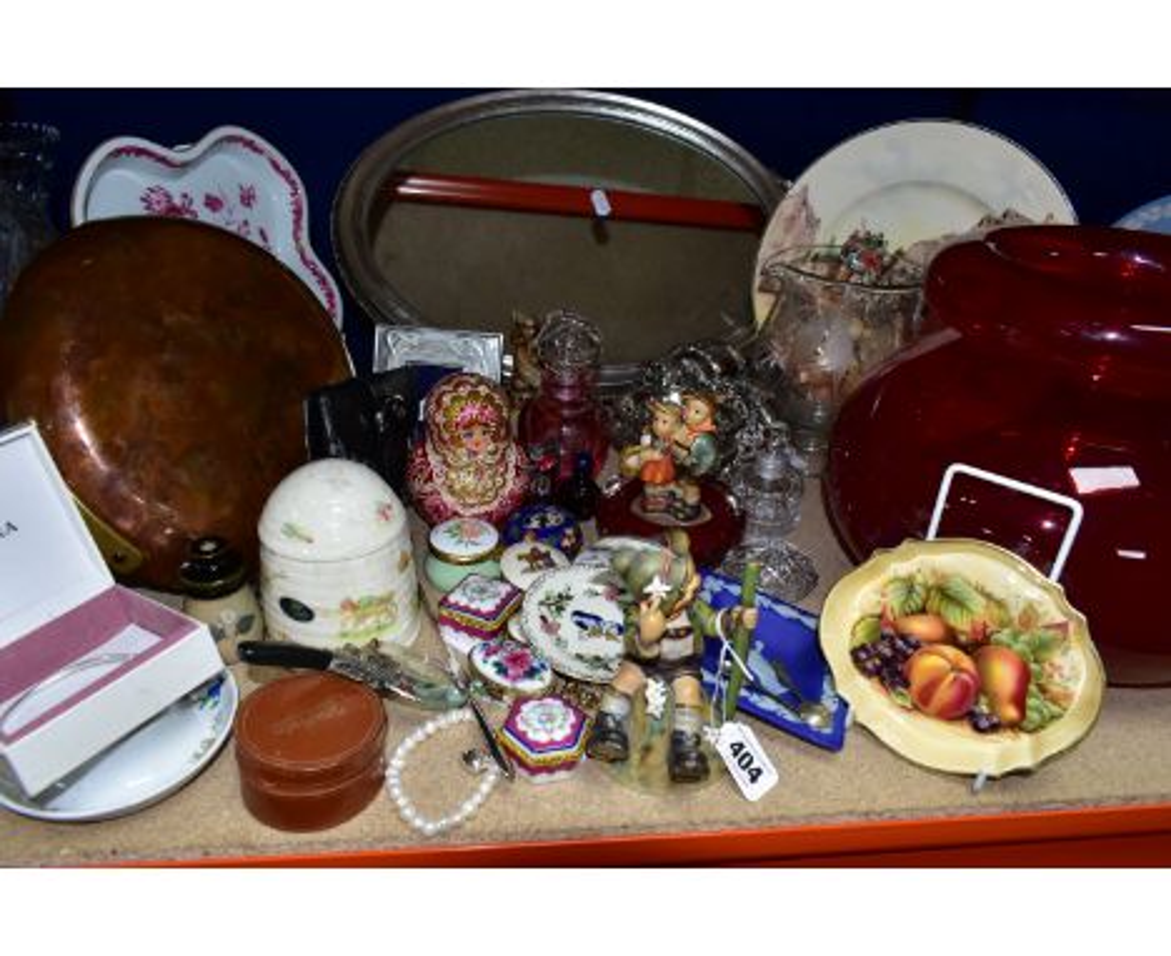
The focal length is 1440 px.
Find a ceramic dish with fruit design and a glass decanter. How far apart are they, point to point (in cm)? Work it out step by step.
Ceramic dish with fruit design: at (962, 656), depth ≈ 77.7 cm
Glass decanter: at (566, 394), depth ≈ 96.5 cm
Difference in the image plane ≈ 26.5 cm
Depth difference = 96.5 - 77.7 = 18.8 cm
Straight-line distance = sqrt(difference in the image plane^2 + depth difference^2) = sqrt(26.5^2 + 18.8^2) = 32.5 cm
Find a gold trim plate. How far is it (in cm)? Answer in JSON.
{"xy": [957, 734], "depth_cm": 77.4}
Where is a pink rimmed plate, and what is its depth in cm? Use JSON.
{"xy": [208, 196], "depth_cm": 98.7}
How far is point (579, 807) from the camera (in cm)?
76.2
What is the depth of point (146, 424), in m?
0.82
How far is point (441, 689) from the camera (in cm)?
79.8
